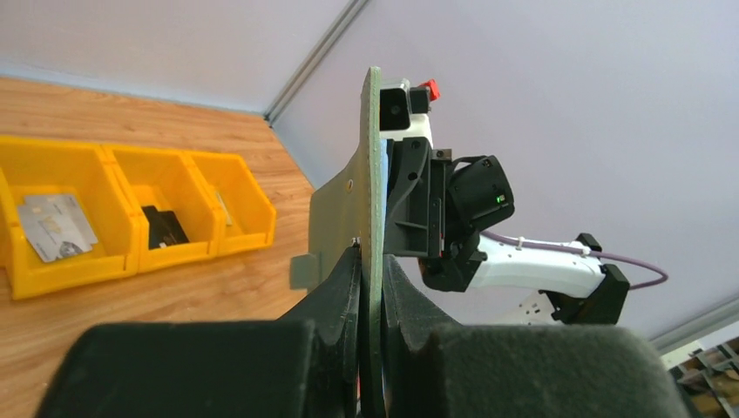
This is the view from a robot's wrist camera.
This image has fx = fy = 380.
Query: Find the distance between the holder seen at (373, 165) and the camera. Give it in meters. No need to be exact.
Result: roughly 0.12 meters
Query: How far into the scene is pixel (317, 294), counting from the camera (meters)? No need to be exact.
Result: roughly 0.10 meters
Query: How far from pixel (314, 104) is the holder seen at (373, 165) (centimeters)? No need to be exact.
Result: roughly 98 centimeters
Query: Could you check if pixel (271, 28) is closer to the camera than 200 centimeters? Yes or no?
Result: yes
